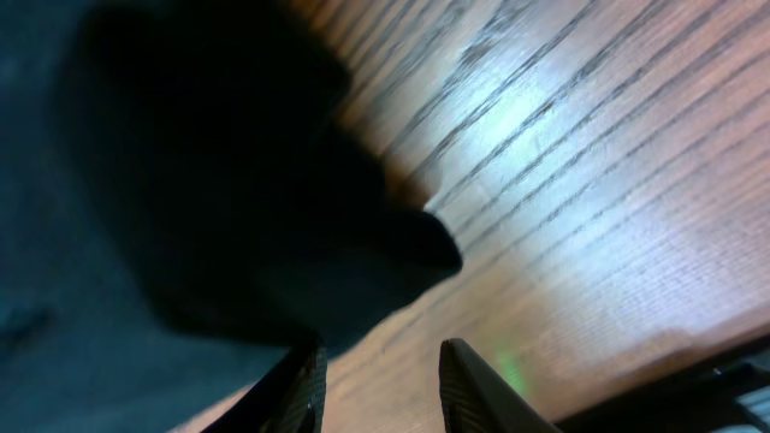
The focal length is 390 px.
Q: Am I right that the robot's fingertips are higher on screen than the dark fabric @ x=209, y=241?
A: no
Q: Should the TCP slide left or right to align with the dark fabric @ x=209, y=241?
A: left
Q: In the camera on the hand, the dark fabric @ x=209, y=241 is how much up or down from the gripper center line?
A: up 0.020 metres
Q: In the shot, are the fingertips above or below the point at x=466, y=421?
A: above
